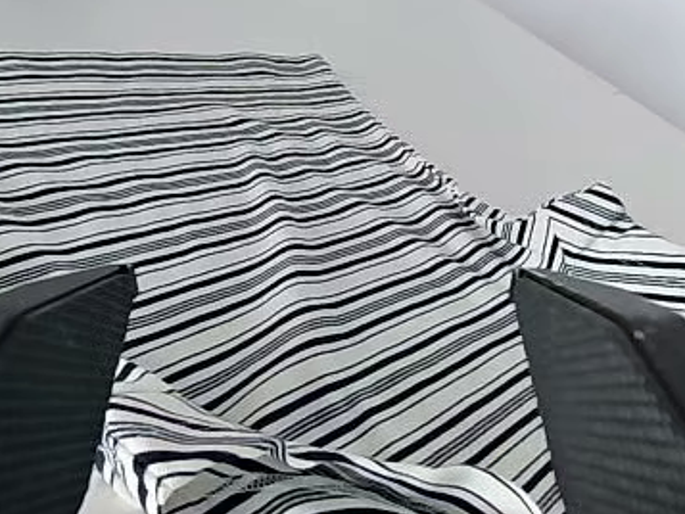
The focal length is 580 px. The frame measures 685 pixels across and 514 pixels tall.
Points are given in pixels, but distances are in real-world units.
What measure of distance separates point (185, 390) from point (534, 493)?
152 mm

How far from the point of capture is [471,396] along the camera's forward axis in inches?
10.79

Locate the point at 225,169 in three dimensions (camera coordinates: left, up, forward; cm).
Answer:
(6.7, 5.0, 33.3)

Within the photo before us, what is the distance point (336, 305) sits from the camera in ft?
0.931

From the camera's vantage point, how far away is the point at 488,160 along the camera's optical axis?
1.572 ft

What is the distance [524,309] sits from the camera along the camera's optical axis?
0.316 feet

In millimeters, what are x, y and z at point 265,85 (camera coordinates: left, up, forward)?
(56, 125, 422)

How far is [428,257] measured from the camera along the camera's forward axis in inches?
13.49

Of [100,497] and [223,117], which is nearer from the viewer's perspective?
[100,497]

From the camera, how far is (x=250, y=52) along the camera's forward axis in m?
0.451

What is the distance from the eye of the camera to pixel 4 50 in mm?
332

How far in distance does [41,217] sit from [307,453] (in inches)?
6.16

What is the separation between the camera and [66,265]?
24.0cm

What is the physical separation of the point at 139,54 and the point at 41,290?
1.149ft

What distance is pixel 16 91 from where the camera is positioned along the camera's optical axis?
31.0 centimetres

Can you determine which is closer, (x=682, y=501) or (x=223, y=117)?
(x=682, y=501)

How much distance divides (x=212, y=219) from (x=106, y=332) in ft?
0.694

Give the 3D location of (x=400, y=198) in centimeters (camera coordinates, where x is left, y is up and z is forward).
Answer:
(-3.8, 3.9, 38.2)

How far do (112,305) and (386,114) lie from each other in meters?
0.398

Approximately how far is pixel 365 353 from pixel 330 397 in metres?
0.034

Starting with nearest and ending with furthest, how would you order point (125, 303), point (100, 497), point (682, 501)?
point (682, 501) → point (125, 303) → point (100, 497)

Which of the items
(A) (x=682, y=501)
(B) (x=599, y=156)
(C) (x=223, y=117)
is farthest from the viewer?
(B) (x=599, y=156)
